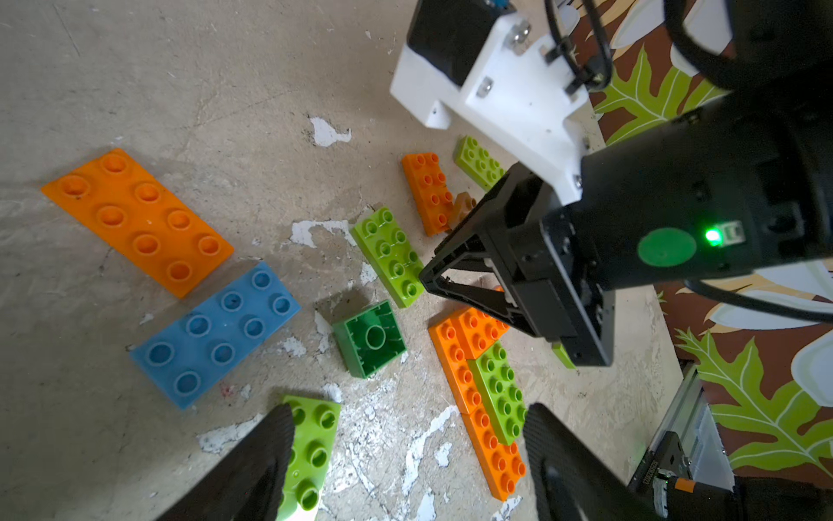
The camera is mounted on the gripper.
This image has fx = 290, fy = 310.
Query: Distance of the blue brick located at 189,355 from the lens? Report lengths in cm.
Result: 12.9 centimetres
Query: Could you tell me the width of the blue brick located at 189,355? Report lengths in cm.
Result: 3.1 centimetres
